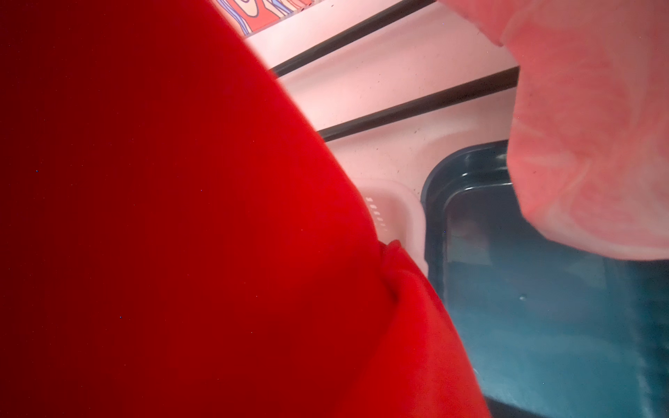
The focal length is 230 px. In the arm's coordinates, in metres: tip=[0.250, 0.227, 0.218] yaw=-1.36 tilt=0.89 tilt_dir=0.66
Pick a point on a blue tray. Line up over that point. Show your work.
Blue tray: at (561, 314)
Where the gripper would land: (411, 309)
Error right in the picture ≈ 0.128 m
Error up in the picture ≈ 0.002 m
Picture right, in the arm's axes = (cos(yaw), sin(yaw)) = (cos(-1.36), sin(-1.36)) = (0.209, -0.978)
Picture up, in the arm's axes = (-sin(yaw), cos(yaw)) = (0.978, 0.209)
Move = error right · picture right + error up · picture up = 0.128 · (0.209, -0.978) + 0.002 · (0.978, 0.209) = (0.029, -0.125) m
Target = tip + move = (0.250, 0.227) + (0.029, -0.125) = (0.279, 0.102) m
Distance to move = √(0.029² + (-0.125)²) = 0.128 m
Lined up before the move (within 0.02 m)? 0.128 ≥ 0.02, so no
